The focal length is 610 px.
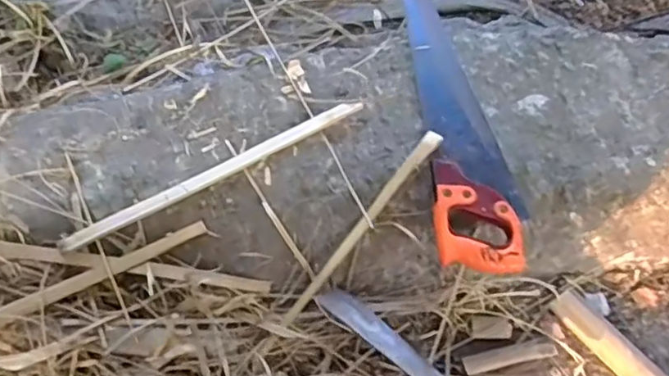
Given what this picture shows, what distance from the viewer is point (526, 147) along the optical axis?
2.911ft

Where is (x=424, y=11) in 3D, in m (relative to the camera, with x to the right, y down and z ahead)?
(0.147, -0.287, 0.994)

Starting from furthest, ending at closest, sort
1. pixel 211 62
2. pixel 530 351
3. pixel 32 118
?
pixel 211 62 > pixel 32 118 > pixel 530 351

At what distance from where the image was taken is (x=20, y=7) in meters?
1.236

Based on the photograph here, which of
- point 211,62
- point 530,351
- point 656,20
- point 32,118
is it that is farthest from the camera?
point 656,20

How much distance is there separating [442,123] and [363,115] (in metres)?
0.117

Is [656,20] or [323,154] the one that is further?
[656,20]

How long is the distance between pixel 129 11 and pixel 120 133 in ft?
1.871

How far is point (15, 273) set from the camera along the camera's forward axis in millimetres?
838

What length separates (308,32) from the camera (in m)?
1.198

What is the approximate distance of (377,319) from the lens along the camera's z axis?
2.708 ft

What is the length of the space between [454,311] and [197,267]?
371 millimetres

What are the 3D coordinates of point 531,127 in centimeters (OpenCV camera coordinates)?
(29.0, -8.9, 90.0)

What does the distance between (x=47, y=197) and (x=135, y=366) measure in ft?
0.877

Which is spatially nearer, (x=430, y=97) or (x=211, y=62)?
(x=430, y=97)

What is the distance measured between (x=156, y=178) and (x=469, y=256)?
448 mm

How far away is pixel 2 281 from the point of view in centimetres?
83.4

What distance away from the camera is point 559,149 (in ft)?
2.904

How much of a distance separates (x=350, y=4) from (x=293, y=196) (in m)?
0.561

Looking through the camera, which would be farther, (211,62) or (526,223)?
(211,62)

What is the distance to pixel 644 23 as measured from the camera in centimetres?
125.1

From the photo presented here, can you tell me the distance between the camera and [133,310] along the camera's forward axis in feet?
2.796

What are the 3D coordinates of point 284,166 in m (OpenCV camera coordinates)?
(-0.071, -0.030, 0.864)
